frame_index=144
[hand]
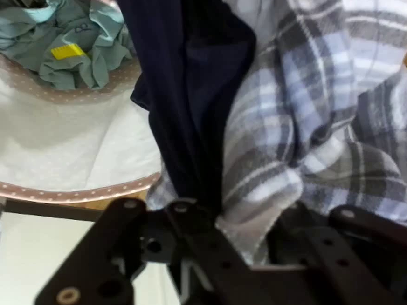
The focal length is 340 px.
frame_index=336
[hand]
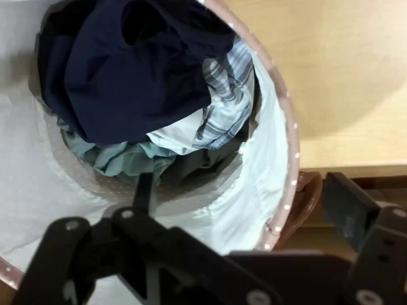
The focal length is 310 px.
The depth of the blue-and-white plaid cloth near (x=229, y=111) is 15 in.
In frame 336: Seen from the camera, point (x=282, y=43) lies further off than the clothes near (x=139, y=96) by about 13 in.
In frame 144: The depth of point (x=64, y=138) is 22 in.
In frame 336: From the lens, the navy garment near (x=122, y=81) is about 12 in away.
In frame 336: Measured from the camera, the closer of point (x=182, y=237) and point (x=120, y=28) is point (x=182, y=237).
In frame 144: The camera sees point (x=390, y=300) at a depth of 3 in.
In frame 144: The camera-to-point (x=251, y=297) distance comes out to 3 in.
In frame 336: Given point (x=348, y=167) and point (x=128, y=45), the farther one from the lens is point (x=348, y=167).
